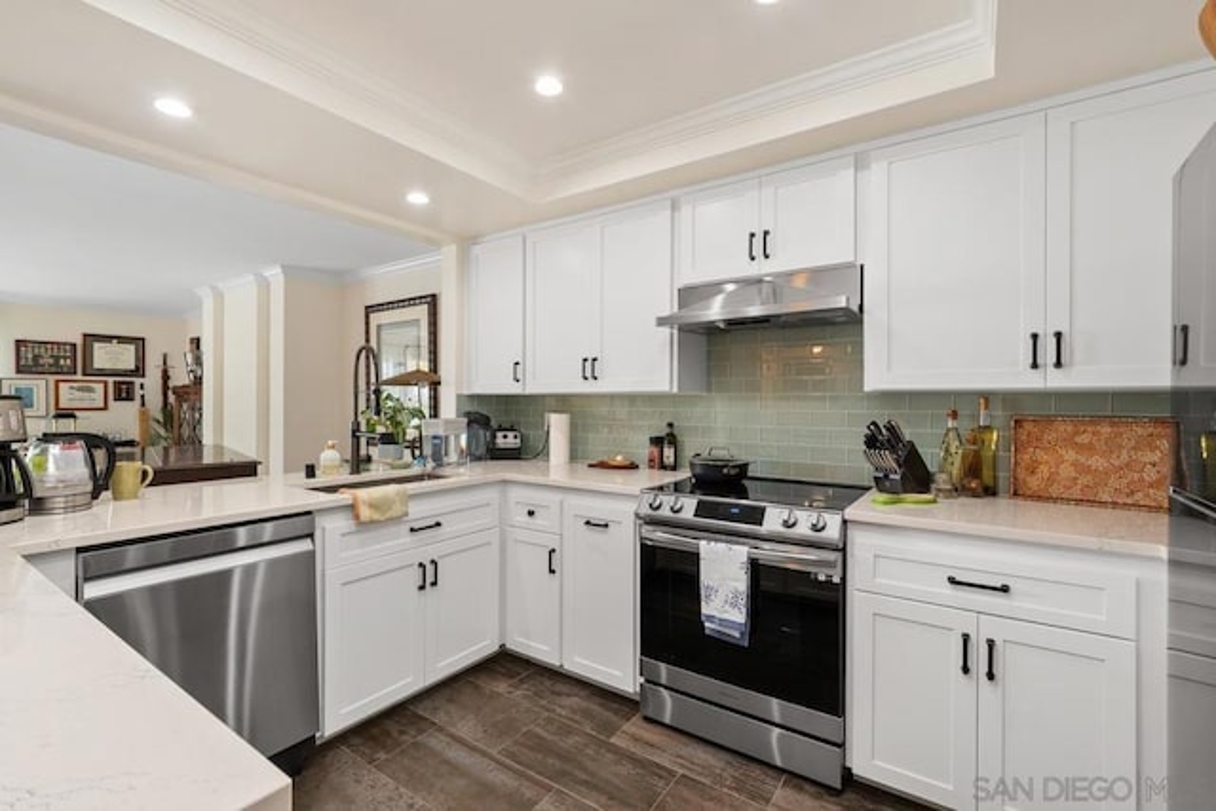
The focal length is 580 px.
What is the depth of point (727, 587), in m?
2.150
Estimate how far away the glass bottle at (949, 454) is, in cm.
225.0
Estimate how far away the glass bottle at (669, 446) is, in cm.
306.2
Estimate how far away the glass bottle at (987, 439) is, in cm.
223.8
